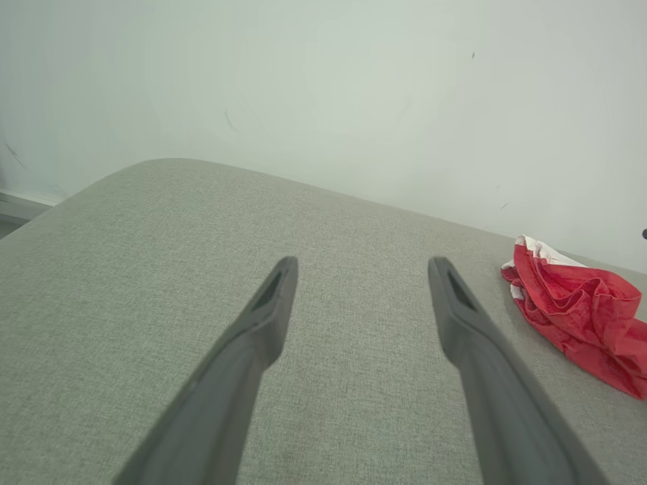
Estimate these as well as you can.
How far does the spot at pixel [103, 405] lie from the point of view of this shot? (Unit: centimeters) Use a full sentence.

The camera is separated from the spot at pixel [103, 405] by 20.1cm.

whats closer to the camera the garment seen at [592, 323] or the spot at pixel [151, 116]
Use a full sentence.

Looking at the garment seen at [592, 323] and the spot at pixel [151, 116], what sits nearer the lens is the garment seen at [592, 323].

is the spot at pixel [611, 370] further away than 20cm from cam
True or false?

True.

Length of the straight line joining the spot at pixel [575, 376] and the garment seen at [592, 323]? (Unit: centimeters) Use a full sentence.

The distance separating the spot at pixel [575, 376] and the garment seen at [592, 323] is roughly 5.0cm.

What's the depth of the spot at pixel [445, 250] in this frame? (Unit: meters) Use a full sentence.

The spot at pixel [445, 250] has a depth from the camera of 0.396m.

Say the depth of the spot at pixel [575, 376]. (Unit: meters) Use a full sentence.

From where the picture was taken, the spot at pixel [575, 376] is about 0.268m away.

